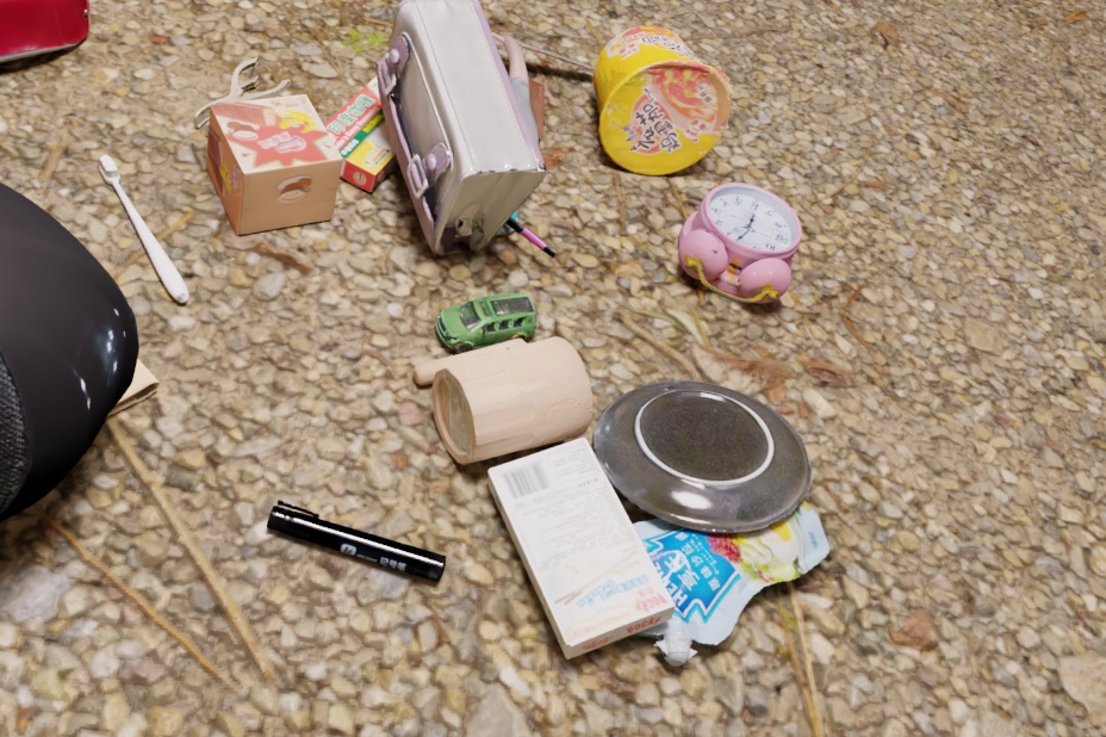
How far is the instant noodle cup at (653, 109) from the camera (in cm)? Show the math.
Edge pixels: (661, 26), (661, 176)
Physical size: about 15.9 cm
Size in pixels = 176 - 26 = 150 px
Focal length: about 1090 px
Depth = focal length * physical size / size in pixels = 1090 * 15.9 / 150 = 115.5 cm
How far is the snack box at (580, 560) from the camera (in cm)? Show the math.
Edge pixels: (538, 451), (623, 638)
Physical size: about 15.3 cm
Size in pixels = sqrt((623 - 538)^2 + (638 - 451)^2) = 205 px
Depth = focal length * physical size / size in pixels = 1090 * 15.3 / 205 = 81.4 cm
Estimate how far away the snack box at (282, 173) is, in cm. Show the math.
Edge pixels: (274, 96), (274, 230)
Physical size: about 12.1 cm
Size in pixels = 230 - 96 = 134 px
Depth = focal length * physical size / size in pixels = 1090 * 12.1 / 134 = 98.4 cm
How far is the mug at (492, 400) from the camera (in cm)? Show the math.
Edge pixels: (433, 418), (589, 378)
Physical size: about 13.1 cm
Size in pixels = sqrt((589 - 433)^2 + (418 - 378)^2) = 161 px
Depth = focal length * physical size / size in pixels = 1090 * 13.1 / 161 = 88.7 cm
